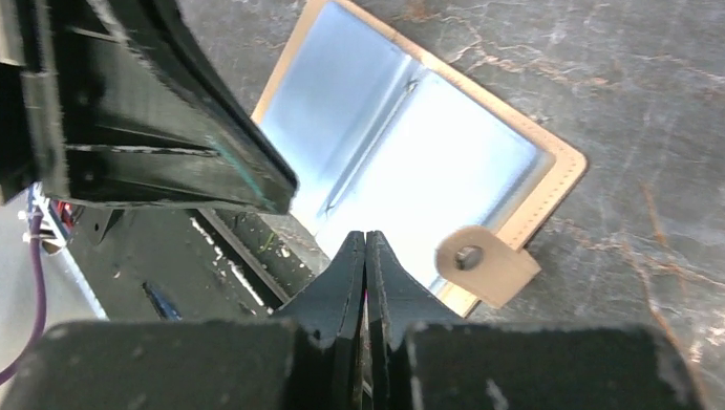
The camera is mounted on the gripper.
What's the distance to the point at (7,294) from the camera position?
44.6 cm
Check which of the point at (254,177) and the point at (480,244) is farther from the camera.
the point at (254,177)
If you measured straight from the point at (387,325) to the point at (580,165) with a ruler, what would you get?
12.0 cm
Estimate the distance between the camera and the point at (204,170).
17.2 cm
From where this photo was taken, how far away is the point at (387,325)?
7.4 cm
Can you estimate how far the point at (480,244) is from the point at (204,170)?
10.5 cm
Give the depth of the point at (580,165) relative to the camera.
16.2 cm
